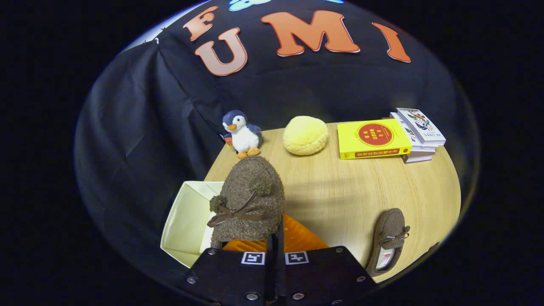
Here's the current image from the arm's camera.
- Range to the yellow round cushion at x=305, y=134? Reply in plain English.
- The distance between the lens and the yellow round cushion at x=305, y=134 is 0.446 meters.
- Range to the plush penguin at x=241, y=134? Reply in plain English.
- The distance between the lens and the plush penguin at x=241, y=134 is 0.557 meters.
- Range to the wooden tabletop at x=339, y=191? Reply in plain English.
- The distance between the lens and the wooden tabletop at x=339, y=191 is 0.372 meters.
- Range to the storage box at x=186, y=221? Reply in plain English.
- The distance between the lens and the storage box at x=186, y=221 is 0.313 meters.
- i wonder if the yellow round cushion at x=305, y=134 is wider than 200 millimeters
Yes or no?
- no
